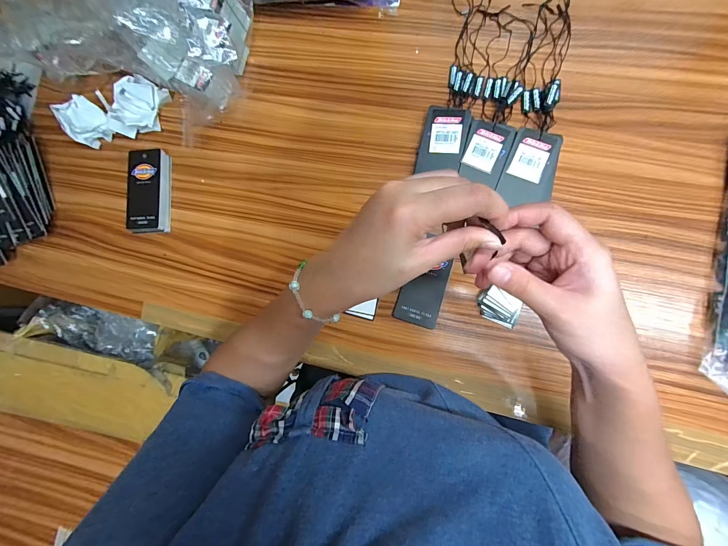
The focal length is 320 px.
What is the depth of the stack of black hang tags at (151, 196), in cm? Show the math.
Endpoints: (150, 149), (147, 233)
True size ≈ 11.5 cm
Size in pixels = sqrt((150 - 147)^2 + (233 - 149)^2) = 84 px
Distance = focal length * true size / size in pixels = 320 * 11.5 / 84 = 43.8 cm
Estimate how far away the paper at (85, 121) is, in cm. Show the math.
Endpoints: (71, 96), (100, 148)
True size ≈ 8.0 cm
Size in pixels = sqrt((100 - 71)^2 + (148 - 96)^2) = 60 px
Distance = focal length * true size / size in pixels = 320 * 8.0 / 60 = 42.7 cm
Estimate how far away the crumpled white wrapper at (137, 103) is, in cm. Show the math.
Endpoints: (94, 93), (169, 93)
True size ≈ 10.2 cm
Size in pixels = 169 - 94 = 75 px
Distance = focal length * true size / size in pixels = 320 * 10.2 / 75 = 43.5 cm
